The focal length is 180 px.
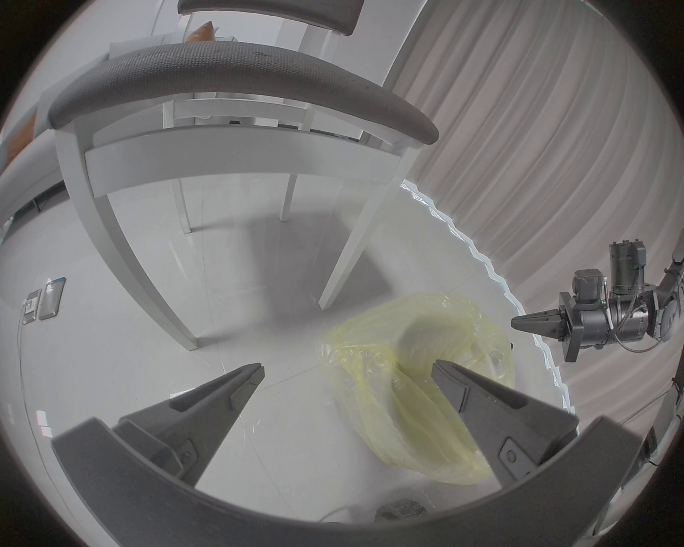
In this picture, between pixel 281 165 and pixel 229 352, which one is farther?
pixel 229 352

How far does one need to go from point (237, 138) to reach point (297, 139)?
49 mm

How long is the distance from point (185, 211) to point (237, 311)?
341 millimetres

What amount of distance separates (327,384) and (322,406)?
4.9cm

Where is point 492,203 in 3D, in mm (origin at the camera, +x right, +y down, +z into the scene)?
(994, -477, 970)

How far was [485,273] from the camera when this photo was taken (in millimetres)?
1013

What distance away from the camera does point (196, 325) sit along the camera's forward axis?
1.110ft

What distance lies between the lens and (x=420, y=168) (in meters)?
1.336

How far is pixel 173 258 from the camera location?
40.2 centimetres

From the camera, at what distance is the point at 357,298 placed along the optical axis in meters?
0.544

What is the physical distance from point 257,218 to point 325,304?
0.407 metres

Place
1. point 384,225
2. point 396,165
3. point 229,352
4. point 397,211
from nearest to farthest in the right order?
1. point 396,165
2. point 229,352
3. point 384,225
4. point 397,211

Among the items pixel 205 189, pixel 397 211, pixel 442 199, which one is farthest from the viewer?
pixel 442 199

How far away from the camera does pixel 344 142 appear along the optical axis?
0.153 meters

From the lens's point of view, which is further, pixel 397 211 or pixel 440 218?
pixel 440 218

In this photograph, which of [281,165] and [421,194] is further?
[421,194]

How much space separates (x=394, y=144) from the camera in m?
0.199

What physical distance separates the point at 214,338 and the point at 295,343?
182mm

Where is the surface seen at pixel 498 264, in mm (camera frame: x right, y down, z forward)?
(1042, -72, 1010)

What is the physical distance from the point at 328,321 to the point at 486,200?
127.6 centimetres

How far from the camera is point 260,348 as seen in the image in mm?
367

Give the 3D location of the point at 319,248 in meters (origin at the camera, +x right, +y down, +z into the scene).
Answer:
(-0.079, -0.089, 0.619)

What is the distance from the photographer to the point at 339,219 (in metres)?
0.767
